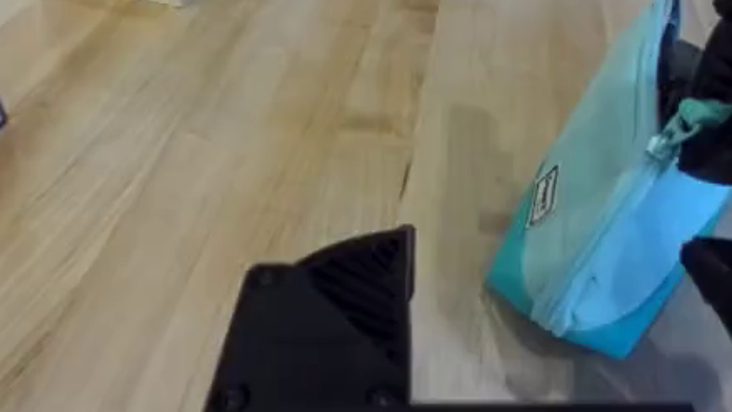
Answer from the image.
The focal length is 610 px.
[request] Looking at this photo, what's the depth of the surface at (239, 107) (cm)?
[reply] Roughly 38.3 centimeters.
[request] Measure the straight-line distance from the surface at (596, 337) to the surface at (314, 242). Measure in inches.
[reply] Roughly 5.8 inches.
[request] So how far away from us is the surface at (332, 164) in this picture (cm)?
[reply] Roughly 35.8 centimeters.
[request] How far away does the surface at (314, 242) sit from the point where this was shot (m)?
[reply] Roughly 0.320 meters.
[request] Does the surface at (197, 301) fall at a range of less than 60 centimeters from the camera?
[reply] Yes.
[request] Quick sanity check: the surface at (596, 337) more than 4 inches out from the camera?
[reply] Yes.
